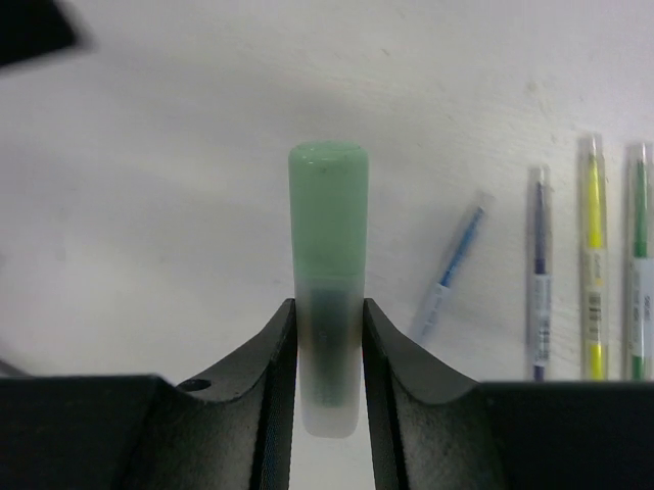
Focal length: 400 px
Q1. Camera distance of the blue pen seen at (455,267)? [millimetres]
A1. 219 millimetres

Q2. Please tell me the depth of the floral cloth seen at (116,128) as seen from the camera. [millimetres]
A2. This photo doesn't show any floral cloth.

